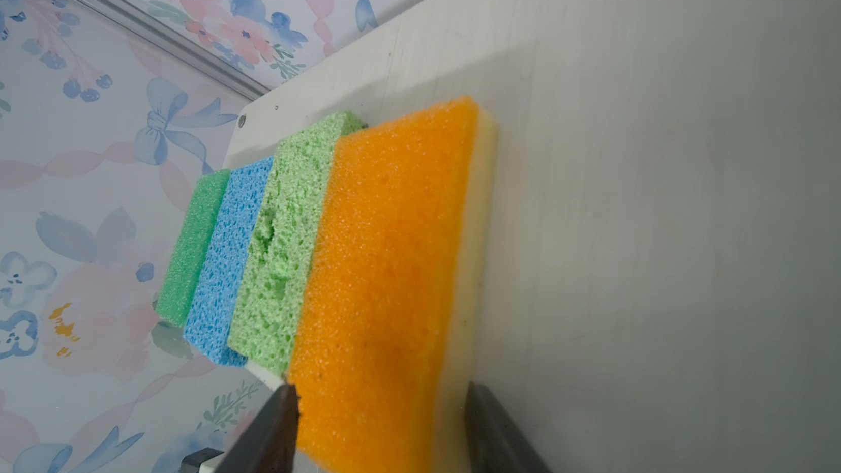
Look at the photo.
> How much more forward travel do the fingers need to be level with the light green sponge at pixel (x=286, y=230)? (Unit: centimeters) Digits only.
8.9
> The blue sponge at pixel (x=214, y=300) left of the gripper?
Yep
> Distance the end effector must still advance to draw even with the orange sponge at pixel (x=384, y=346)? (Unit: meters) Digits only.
0.015
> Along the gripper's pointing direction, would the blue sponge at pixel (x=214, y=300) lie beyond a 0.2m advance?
Nope
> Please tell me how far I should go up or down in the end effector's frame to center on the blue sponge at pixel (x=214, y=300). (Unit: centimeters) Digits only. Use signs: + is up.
-6.2
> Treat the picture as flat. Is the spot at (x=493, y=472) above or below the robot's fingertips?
Below
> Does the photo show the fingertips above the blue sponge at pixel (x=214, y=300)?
Nope
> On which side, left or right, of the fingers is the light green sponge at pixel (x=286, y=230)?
left
